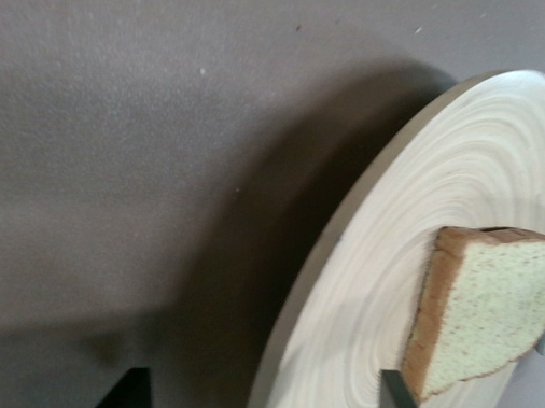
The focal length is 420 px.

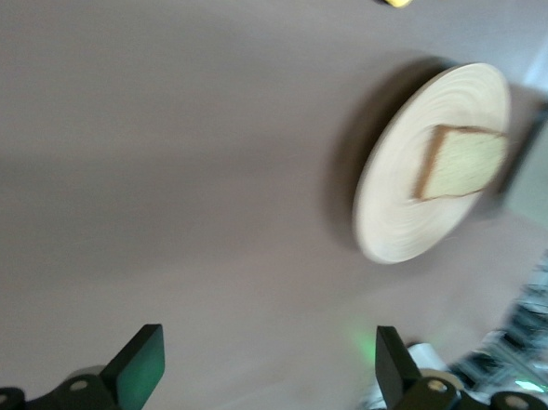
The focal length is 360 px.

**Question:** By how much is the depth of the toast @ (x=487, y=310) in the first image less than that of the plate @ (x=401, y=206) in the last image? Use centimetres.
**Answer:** 26.4

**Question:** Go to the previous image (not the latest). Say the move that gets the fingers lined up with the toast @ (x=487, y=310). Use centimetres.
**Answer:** 13.7 right, then 0.7 up

